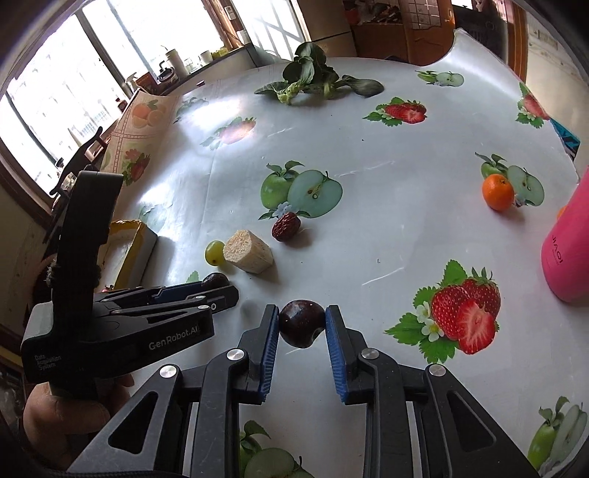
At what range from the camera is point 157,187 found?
1.083 ft

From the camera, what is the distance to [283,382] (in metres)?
0.15

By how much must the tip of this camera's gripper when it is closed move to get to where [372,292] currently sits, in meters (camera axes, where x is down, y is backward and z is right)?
(-0.007, -0.037, 0.054)

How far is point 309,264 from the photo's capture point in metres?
0.20

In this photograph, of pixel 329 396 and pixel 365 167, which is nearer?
pixel 329 396

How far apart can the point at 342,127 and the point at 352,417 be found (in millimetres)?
313

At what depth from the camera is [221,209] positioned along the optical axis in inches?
10.39

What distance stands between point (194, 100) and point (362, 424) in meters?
0.60

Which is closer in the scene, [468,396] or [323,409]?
[468,396]

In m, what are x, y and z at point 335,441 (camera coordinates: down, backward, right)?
(0.130, -0.115, 0.024)

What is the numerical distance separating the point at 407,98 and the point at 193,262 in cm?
37.7

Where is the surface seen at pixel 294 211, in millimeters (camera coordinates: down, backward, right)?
(-43, -230, -6)

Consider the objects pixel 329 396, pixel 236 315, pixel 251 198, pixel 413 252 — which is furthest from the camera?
pixel 251 198

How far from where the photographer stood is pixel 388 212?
0.643 feet

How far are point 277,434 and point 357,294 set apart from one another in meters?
0.13

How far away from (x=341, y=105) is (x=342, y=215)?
0.20 meters

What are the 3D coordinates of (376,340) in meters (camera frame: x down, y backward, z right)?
(0.062, -0.146, 0.054)

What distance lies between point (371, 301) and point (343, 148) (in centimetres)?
18.2

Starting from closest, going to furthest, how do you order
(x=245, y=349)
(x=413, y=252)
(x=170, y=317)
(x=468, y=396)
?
(x=468, y=396) → (x=245, y=349) → (x=170, y=317) → (x=413, y=252)

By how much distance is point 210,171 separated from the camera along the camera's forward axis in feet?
0.96

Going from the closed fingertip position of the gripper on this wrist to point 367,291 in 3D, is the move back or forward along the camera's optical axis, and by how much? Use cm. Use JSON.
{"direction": "forward", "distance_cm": 4.0}

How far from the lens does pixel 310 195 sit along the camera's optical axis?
0.758 ft

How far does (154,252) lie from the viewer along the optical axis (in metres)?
0.28

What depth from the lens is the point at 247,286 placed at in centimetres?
20.8

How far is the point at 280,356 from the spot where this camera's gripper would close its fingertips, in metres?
0.06

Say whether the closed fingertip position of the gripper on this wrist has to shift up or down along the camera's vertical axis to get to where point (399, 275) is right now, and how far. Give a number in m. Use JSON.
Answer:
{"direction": "up", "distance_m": 0.019}

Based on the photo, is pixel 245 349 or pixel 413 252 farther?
pixel 413 252
